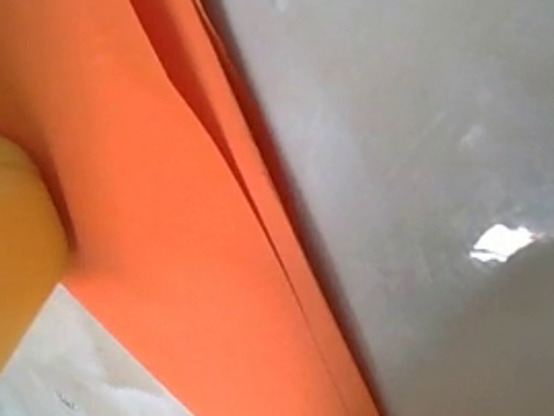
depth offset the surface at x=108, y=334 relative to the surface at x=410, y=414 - 4 cm
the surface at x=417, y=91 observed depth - 6 cm
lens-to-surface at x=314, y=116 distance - 7 cm
